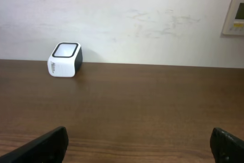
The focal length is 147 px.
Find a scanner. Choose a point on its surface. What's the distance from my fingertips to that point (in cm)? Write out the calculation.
Where the fingertips would meet: pixel (138, 134), depth ≈ 9.5 cm
Scanner: pixel (65, 59), depth ≈ 48.8 cm
Ahead = object depth - fingertip depth = 48.8 - 9.5 = 39.3 cm
Right of the fingertips ≈ -24.2 cm
Down from the fingertips ≈ -10.8 cm
Total distance = √(ahead² + right² + down²) = √(39.3² + (-24.2)² + (-10.8)²) = 47.4 cm
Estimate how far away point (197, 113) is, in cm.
37.4
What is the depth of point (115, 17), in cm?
54.7
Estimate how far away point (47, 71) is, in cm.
54.3
